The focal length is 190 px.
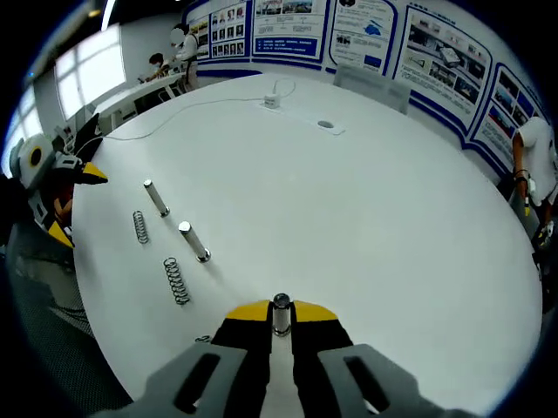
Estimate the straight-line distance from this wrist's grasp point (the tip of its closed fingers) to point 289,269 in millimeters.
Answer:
60

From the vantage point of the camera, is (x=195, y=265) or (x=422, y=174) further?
(x=422, y=174)

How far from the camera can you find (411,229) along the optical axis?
22.6 cm

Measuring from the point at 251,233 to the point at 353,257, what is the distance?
121 millimetres

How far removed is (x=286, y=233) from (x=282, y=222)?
0.02 metres

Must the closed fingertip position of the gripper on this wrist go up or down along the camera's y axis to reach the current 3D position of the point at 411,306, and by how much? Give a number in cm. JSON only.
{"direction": "down", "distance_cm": 4.7}

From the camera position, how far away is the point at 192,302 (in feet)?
0.50

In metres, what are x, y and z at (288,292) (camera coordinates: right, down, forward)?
(0.005, 0.077, 0.170)

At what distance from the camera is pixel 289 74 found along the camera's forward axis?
6.414ft

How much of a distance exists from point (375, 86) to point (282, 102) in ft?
2.08

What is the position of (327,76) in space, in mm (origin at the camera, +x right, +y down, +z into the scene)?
(533, -1657, 1687)

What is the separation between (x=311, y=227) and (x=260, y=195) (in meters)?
0.08

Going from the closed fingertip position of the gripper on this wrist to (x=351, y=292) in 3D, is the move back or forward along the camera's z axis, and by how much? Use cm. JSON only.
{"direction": "forward", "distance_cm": 4.6}

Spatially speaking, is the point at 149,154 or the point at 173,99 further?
the point at 173,99

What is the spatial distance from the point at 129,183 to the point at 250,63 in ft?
9.82

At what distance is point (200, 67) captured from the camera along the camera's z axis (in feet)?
9.01

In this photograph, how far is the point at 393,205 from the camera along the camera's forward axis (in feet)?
0.83

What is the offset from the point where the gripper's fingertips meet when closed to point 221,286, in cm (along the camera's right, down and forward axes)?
(-6.5, 1.1, 4.2)

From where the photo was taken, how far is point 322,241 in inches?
8.17

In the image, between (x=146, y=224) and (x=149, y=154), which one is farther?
(x=149, y=154)

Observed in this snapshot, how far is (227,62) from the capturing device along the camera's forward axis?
232.9 centimetres

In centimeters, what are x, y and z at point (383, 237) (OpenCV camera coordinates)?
(13.2, 3.0, 21.5)

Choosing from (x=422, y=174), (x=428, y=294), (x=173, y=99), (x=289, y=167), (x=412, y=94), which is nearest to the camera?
(x=428, y=294)

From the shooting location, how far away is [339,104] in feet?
1.80

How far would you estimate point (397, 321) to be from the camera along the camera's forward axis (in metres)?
0.15

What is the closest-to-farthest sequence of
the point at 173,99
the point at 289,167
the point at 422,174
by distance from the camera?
the point at 289,167 < the point at 422,174 < the point at 173,99

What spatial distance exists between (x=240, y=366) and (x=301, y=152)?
31.9cm
